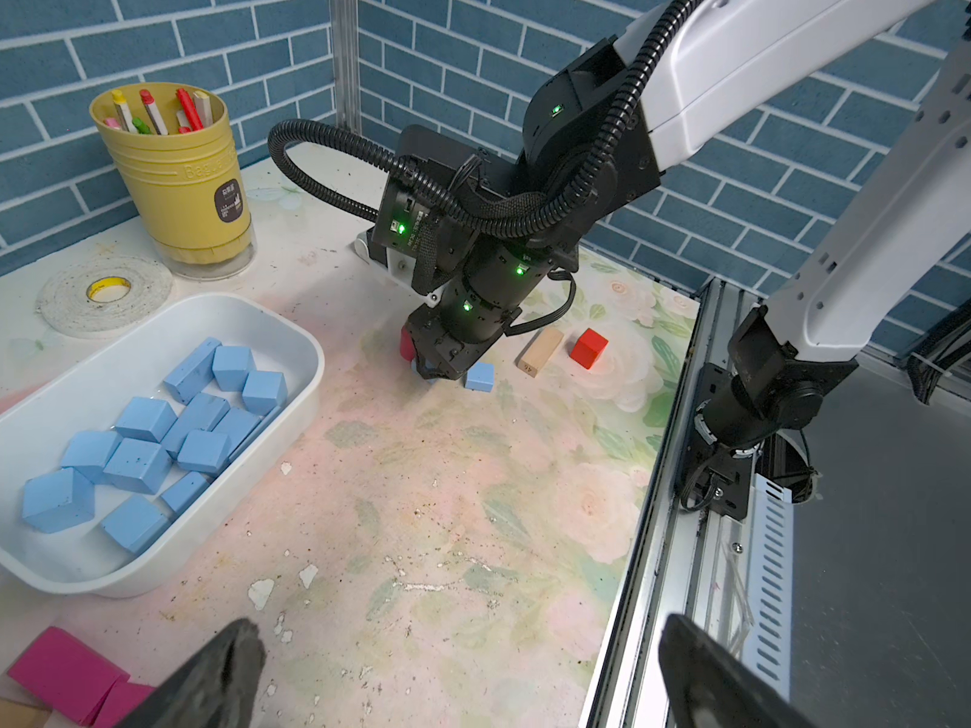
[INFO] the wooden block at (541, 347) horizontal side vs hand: Right.
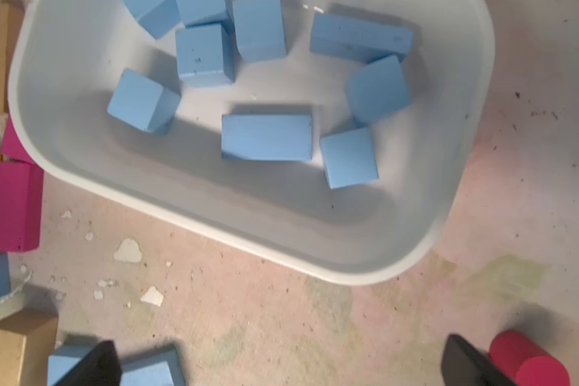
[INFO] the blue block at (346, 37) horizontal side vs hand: Right.
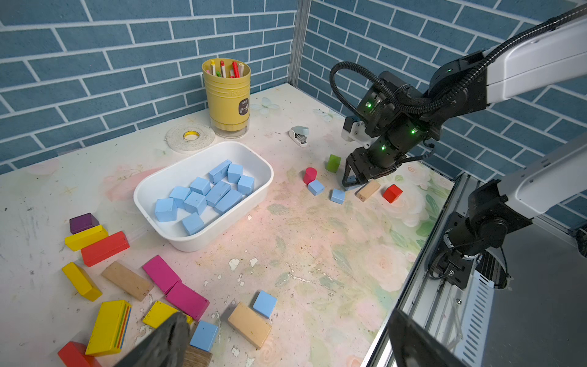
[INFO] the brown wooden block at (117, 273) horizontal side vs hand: Left.
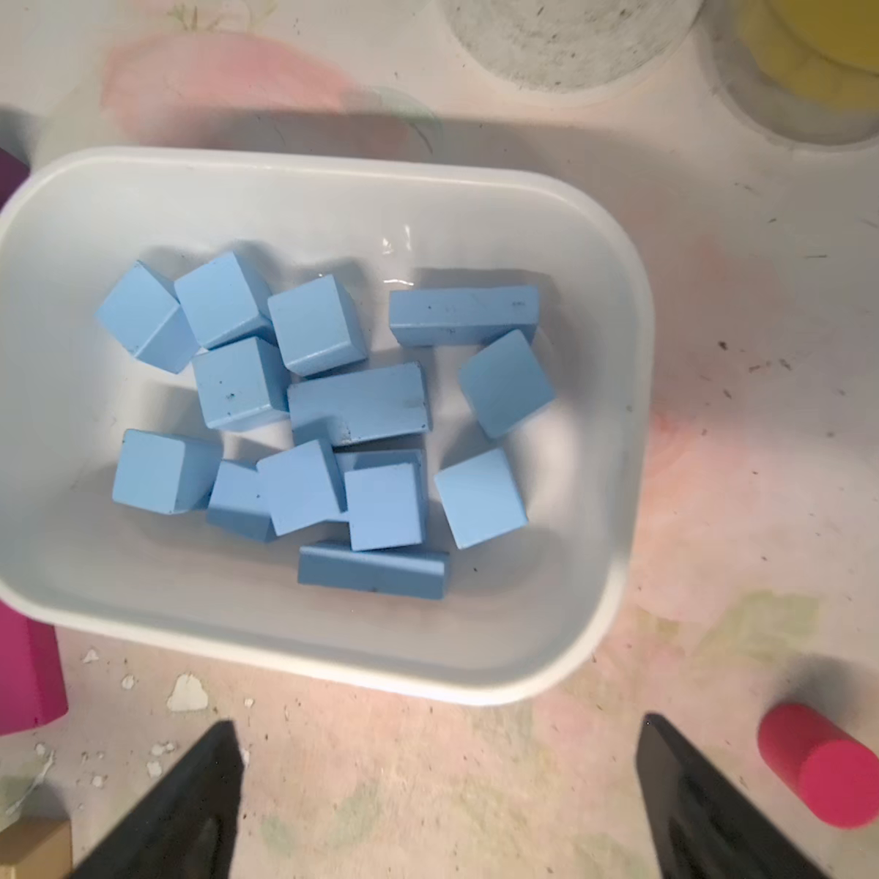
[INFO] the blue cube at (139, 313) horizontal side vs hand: Left.
